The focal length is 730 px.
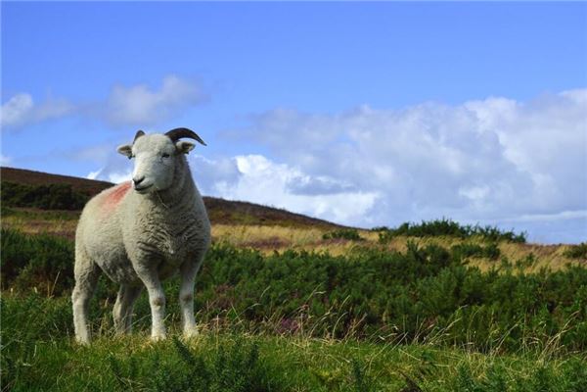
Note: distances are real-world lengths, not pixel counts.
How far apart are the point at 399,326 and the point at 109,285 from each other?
5489 millimetres

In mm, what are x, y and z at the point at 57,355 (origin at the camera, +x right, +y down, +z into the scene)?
(-2151, 1447, 6609)

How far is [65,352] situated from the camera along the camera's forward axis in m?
6.80

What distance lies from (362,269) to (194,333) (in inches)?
275

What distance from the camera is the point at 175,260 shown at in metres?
7.29

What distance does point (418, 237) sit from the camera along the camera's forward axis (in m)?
23.6

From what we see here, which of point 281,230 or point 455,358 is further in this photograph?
point 281,230

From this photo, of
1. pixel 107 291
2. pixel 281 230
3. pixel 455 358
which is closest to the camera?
pixel 455 358

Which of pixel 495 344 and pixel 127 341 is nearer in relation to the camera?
pixel 127 341

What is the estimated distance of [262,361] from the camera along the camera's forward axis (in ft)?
19.3

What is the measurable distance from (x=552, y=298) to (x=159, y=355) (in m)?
7.25

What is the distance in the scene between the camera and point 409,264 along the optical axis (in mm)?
15039

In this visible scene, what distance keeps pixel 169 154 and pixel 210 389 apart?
2.65m

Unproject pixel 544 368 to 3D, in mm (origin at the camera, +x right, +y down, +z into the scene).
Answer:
(1904, 1310, 5508)

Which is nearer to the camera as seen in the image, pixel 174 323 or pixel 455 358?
pixel 455 358

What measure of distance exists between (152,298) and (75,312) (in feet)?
5.22

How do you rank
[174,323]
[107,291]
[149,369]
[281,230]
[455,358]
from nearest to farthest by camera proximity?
1. [149,369]
2. [455,358]
3. [174,323]
4. [107,291]
5. [281,230]

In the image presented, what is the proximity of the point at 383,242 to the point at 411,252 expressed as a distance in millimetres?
5753

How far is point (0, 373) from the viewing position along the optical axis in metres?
5.73

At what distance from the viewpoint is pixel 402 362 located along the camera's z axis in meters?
6.52

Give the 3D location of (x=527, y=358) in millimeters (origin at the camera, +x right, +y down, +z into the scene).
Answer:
(2345, 1620, 7266)

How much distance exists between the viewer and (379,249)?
19.6 m

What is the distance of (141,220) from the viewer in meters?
7.36
